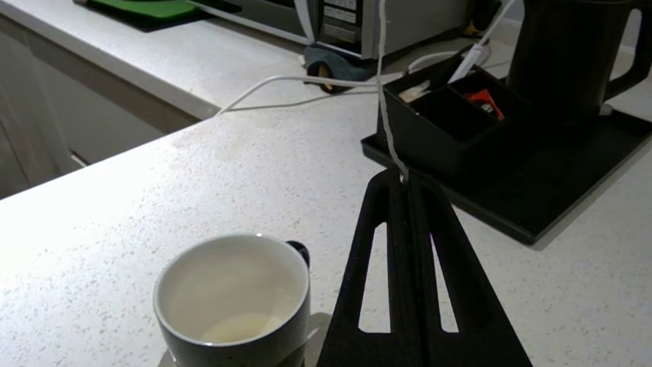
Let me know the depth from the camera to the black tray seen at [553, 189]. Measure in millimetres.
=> 517 mm
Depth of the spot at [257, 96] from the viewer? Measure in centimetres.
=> 72.6 cm
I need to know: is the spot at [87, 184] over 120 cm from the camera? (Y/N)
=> N
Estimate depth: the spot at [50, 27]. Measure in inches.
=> 40.1 in
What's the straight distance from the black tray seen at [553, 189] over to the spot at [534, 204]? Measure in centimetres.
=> 4.2 cm
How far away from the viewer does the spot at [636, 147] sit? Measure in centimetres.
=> 58.3 cm
